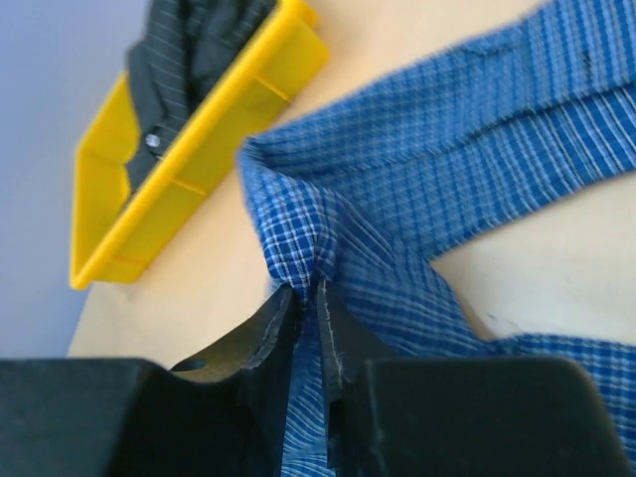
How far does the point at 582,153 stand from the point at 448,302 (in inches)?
3.55

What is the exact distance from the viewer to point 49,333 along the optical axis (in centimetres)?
56.6

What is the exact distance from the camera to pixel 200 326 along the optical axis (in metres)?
0.34

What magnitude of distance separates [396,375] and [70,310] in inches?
26.33

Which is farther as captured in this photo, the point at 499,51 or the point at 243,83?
the point at 243,83

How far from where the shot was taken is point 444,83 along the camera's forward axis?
225 millimetres

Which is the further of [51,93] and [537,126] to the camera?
[51,93]

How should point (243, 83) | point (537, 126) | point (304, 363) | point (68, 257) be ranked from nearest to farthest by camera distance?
1. point (304, 363)
2. point (537, 126)
3. point (243, 83)
4. point (68, 257)

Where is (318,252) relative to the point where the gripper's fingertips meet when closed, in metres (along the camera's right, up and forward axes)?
(0.005, 0.015, 0.001)

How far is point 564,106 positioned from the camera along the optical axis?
184 millimetres

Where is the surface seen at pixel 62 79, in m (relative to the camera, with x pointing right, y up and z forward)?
(-0.341, 0.213, 0.513)

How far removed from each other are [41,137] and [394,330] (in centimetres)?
55.3

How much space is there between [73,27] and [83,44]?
0.02 meters

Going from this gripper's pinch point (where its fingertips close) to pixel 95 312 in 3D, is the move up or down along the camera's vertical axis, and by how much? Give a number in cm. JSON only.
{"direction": "down", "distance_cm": 7.4}

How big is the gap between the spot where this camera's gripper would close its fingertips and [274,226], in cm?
2.8

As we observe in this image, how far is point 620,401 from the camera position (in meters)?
0.14

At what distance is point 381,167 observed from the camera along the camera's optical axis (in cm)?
23.8

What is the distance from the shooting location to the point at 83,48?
1.711ft

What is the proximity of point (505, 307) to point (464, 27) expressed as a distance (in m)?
0.17

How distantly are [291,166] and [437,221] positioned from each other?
0.298 ft

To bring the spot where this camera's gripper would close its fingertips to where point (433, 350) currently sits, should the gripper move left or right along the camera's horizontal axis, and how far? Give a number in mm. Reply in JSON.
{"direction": "right", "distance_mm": 56}

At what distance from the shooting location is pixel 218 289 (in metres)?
0.34

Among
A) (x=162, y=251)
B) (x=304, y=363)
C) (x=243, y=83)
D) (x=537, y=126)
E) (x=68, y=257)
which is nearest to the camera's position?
(x=304, y=363)

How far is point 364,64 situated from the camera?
28.9 centimetres

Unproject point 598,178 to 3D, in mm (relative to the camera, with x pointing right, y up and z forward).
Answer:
(121, 27, 169)

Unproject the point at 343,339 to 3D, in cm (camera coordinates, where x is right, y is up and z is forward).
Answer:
(0.5, -2.2, 9.0)

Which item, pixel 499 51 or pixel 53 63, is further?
pixel 53 63
